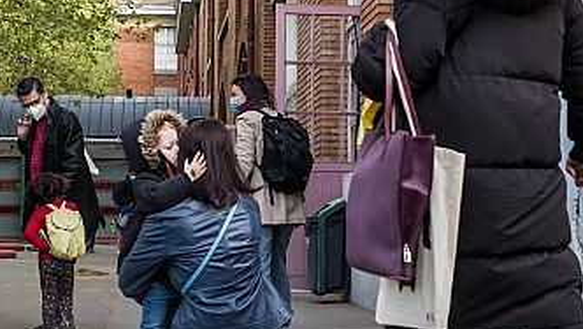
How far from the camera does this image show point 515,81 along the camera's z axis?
470 centimetres

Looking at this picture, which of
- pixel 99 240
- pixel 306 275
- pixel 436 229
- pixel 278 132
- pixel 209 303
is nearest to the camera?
pixel 436 229

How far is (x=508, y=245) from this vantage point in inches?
182

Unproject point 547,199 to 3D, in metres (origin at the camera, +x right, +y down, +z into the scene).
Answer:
(0.81, 0.11, 4.71)

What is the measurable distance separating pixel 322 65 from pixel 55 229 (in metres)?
4.96

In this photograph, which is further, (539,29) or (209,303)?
(209,303)

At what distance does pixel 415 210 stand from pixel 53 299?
17.4 feet

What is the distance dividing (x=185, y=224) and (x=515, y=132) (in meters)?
1.97

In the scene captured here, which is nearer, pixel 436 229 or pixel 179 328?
pixel 436 229

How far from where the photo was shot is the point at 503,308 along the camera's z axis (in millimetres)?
4640

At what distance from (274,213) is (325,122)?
14.3ft

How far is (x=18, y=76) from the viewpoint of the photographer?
2802 centimetres

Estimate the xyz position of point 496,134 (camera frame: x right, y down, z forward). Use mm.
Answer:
(639, -94, 4654)

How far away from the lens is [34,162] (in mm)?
9767

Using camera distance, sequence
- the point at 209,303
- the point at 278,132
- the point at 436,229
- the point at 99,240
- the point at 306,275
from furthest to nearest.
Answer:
the point at 99,240, the point at 306,275, the point at 278,132, the point at 209,303, the point at 436,229

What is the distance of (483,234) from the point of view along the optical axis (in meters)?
4.61

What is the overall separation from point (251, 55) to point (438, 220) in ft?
57.6

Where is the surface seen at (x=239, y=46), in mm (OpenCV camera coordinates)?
(-904, -2052, 25594)

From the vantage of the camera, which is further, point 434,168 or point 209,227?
point 209,227

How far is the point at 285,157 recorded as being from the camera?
9.49m

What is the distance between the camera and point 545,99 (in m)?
4.74

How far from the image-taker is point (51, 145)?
969 cm

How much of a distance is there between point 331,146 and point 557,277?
30.7 ft
